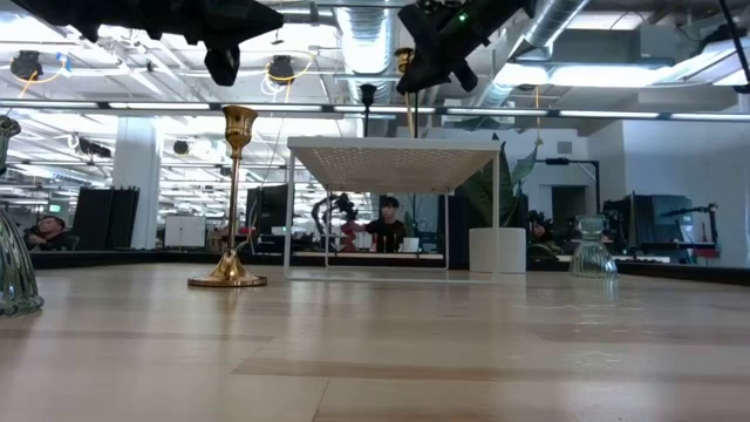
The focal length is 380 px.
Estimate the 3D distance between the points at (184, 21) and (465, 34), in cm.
35.4
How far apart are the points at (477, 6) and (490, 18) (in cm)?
2.3
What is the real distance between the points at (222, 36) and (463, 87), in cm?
36.1
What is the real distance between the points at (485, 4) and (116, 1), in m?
0.434
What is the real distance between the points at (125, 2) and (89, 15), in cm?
5.1
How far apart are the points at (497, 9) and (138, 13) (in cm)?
43.1
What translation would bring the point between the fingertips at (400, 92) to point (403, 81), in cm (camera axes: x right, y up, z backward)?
0.5, 1.3, 1.2
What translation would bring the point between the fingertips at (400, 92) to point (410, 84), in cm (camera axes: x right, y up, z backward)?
1.5, 0.4, 2.2
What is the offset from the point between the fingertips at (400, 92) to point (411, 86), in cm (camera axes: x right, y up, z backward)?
1.7, 0.2, 2.1
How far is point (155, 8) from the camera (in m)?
0.397
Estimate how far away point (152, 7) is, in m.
0.396
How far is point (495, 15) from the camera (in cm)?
51.6
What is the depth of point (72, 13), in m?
0.391
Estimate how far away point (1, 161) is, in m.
0.404
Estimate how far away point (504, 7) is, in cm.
51.1
